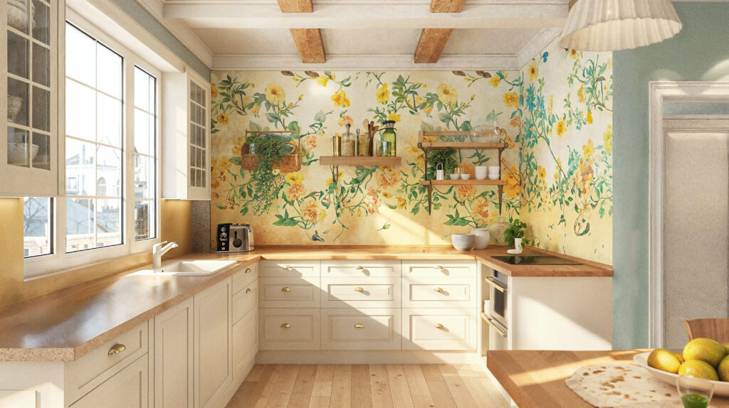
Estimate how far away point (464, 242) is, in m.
3.814
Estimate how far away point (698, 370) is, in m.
1.051
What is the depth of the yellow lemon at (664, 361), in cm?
113.1
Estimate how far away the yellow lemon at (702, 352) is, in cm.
108.8
